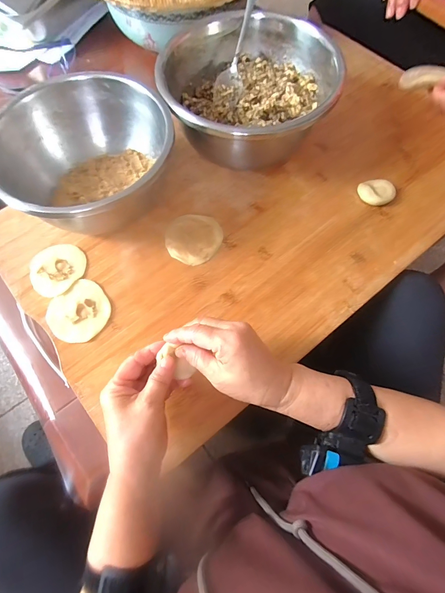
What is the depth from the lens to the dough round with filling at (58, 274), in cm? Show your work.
Opposite edges: (29, 270), (86, 270)
Actual size parallel to the image plane: about 7.8 cm
Size in the image = 86 - 29 = 57 px
Focal length: about 310 px
Distance from the camera = focal length * actual size / size in the image = 310 * 7.8 / 57 = 42.4 cm
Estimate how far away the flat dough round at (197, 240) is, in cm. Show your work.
Opposite edges: (164, 239), (223, 239)
Actual size parallel to the image plane: about 8.2 cm
Size in the image = 223 - 164 = 59 px
Distance from the camera = focal length * actual size / size in the image = 310 * 8.2 / 59 = 43.1 cm
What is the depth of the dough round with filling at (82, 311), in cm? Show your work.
Opposite edges: (52, 334), (106, 294)
Actual size parallel to the image plane: about 8.7 cm
Size in the image = sqrt((106 - 52)^2 + (334 - 294)^2) = 67 px
Distance from the camera = focal length * actual size / size in the image = 310 * 8.7 / 67 = 40.3 cm
